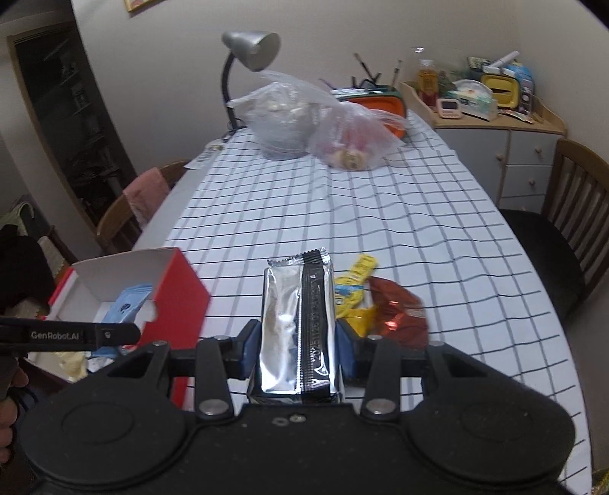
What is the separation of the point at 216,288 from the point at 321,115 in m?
0.527

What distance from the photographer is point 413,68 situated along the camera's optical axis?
830 millimetres

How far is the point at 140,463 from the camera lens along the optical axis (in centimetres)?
3.5

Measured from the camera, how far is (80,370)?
0.325 meters

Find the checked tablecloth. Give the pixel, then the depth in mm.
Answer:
[342,213], 508 mm

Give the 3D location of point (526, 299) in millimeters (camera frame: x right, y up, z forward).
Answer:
(315, -56, 298)

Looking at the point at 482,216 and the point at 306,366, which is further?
the point at 482,216

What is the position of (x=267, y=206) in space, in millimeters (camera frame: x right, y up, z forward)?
(-68, 109, 581)

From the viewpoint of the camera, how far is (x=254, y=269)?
0.456 meters

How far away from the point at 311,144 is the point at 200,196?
1.018 feet

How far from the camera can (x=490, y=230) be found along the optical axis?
1.319 ft

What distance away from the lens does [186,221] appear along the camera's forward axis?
612mm

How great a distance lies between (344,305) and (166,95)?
112.3 centimetres

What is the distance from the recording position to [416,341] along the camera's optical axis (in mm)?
279

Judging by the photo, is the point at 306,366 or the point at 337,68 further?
the point at 337,68

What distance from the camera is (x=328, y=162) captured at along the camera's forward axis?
0.645m

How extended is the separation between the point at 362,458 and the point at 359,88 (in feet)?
2.590

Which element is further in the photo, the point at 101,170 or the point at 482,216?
the point at 101,170

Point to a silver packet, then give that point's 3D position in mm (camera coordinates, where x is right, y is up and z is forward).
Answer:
(299,323), at (0, -30, 130)
